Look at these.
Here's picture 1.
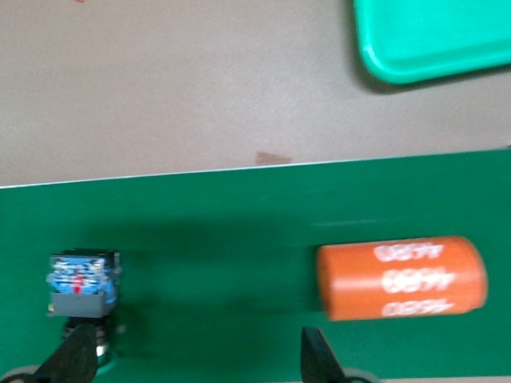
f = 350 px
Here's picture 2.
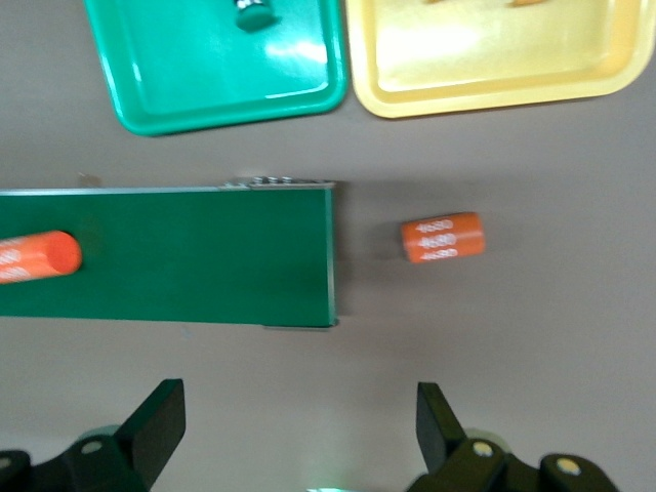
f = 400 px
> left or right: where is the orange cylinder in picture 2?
Left.
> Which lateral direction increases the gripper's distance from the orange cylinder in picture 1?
Left.
